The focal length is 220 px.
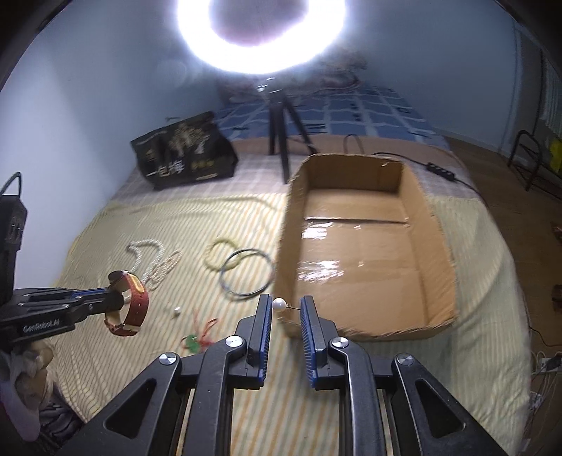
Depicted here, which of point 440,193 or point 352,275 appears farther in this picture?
point 440,193

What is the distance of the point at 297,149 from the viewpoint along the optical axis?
47.7 centimetres

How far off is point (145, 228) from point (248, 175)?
0.24 m

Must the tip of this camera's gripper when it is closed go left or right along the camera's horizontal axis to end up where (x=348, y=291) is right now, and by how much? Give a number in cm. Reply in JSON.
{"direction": "right", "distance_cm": 7.2}

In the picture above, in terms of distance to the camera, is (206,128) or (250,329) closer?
(250,329)

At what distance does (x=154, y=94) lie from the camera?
0.56 metres

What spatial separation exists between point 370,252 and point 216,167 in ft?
1.11

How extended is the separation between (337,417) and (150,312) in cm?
26.9

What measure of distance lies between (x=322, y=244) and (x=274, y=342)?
138 mm

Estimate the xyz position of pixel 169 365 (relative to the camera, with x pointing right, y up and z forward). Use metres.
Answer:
(-0.041, -0.044, 0.062)

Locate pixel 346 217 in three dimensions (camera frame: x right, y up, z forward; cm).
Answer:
(9.1, 3.8, 30.1)

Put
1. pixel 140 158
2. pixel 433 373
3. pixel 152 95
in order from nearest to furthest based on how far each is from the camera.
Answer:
pixel 433 373
pixel 140 158
pixel 152 95

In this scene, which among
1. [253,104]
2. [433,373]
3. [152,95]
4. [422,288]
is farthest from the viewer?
[253,104]

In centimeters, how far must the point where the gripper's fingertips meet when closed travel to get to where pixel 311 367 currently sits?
5.8

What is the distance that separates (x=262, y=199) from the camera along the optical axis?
0.36 m

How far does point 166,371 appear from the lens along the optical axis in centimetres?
5.8

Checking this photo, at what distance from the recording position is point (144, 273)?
30.1 cm

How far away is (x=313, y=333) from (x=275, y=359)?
0.465 feet

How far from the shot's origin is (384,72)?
3.318 ft

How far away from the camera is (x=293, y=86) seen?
2.885 feet

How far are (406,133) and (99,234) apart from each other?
0.90 m

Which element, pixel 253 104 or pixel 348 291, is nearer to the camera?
pixel 348 291

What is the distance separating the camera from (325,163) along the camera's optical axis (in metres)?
0.32

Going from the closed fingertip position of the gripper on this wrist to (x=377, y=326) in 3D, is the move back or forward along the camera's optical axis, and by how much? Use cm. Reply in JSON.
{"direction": "forward", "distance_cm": 7.0}

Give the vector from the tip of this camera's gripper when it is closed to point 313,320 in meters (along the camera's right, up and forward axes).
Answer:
(0.013, 0.000, -0.032)

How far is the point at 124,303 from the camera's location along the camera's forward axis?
0.533 ft

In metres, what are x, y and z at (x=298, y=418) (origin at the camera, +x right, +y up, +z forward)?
(0.015, -0.168, 0.157)
